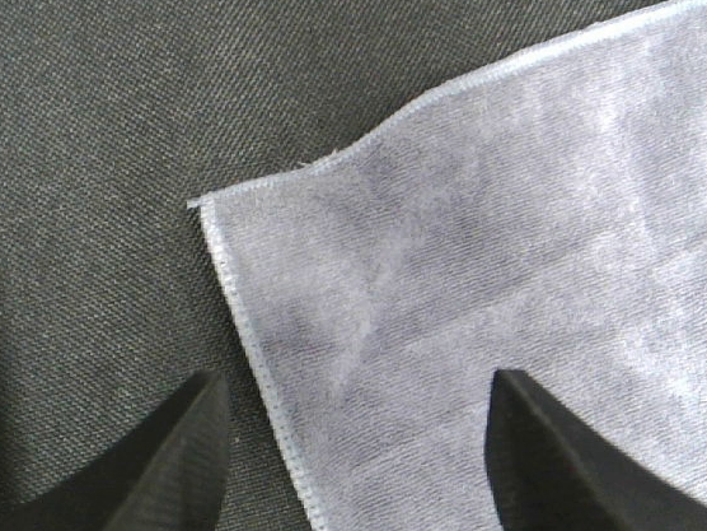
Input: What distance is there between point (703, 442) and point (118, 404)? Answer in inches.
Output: 7.6
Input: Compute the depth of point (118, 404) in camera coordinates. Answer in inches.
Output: 8.2
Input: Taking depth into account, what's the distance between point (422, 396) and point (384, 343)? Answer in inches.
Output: 0.9
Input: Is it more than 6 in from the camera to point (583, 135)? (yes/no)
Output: Yes.
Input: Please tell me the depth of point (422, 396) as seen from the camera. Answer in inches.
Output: 8.3
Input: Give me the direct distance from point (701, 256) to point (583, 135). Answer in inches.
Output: 2.2
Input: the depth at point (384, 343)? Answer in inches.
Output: 8.3
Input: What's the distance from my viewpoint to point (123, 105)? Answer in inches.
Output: 8.4
